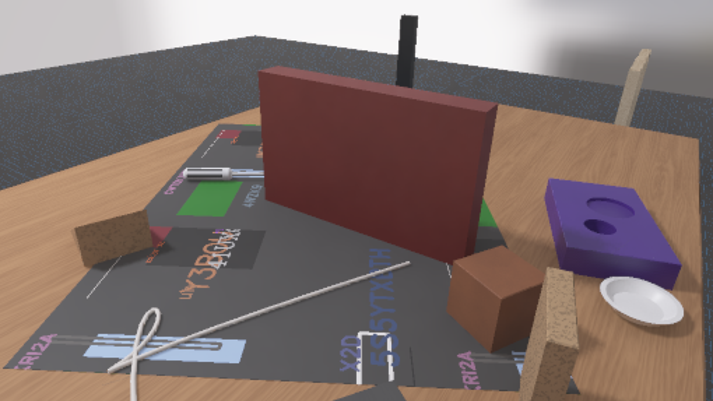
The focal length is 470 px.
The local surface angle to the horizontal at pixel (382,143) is 90 deg.
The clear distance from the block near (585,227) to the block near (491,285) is 74 mm.
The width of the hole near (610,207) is 42 mm.
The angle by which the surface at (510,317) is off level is 90 deg.
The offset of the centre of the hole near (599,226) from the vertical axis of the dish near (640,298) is 80 mm.
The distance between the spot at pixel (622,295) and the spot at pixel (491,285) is 139 mm.
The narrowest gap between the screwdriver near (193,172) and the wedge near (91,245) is 81 mm.
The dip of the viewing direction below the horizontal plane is 28 deg.
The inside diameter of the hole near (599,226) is 27 mm.
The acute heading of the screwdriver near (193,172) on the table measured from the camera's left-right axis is 4 deg.
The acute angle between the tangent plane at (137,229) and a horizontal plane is 90 deg.
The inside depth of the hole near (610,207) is 4 mm.
